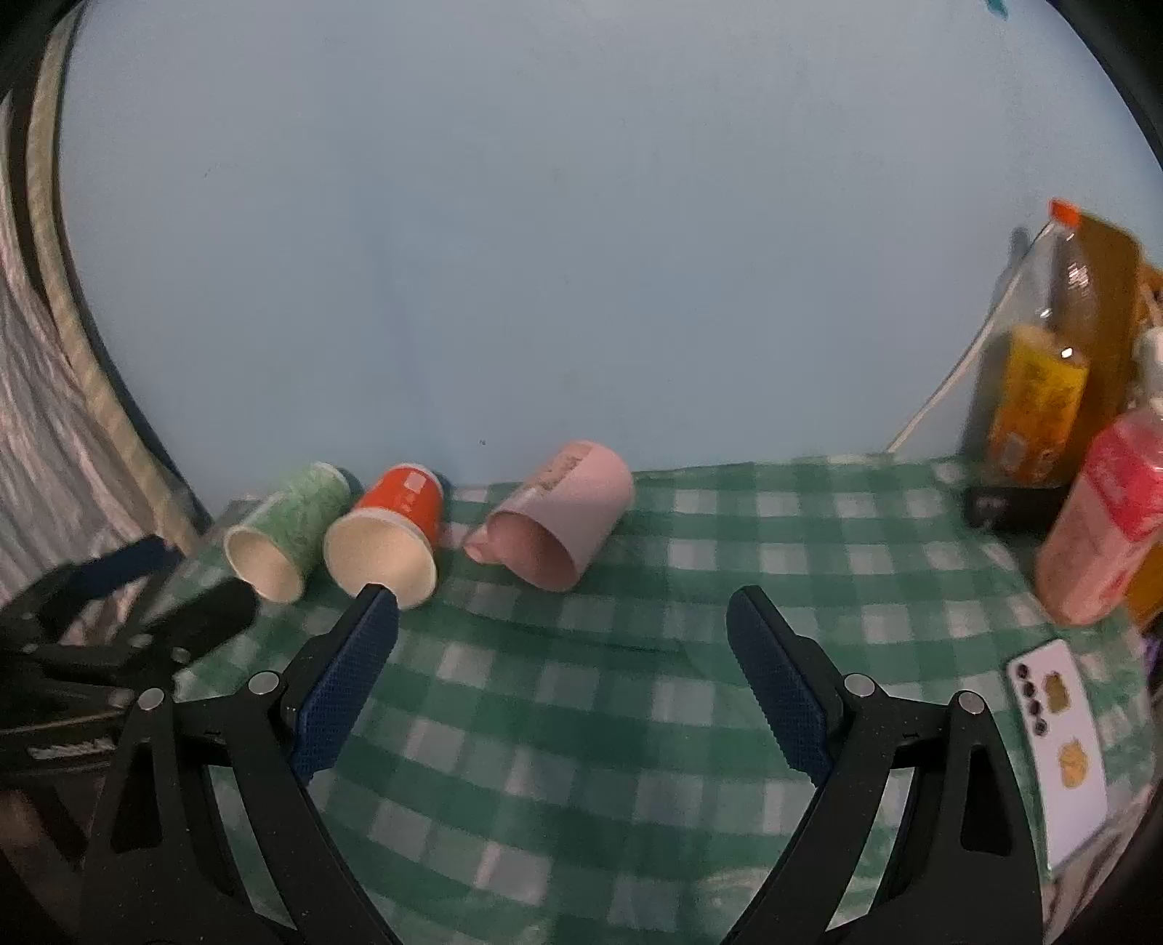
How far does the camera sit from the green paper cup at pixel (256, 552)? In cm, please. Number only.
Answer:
34.3
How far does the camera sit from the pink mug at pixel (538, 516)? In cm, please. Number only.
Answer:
27.5
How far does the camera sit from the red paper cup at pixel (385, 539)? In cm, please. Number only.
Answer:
34.1
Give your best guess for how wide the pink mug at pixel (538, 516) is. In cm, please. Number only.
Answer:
6.6
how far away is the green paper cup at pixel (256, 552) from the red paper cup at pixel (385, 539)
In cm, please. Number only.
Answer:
14.4
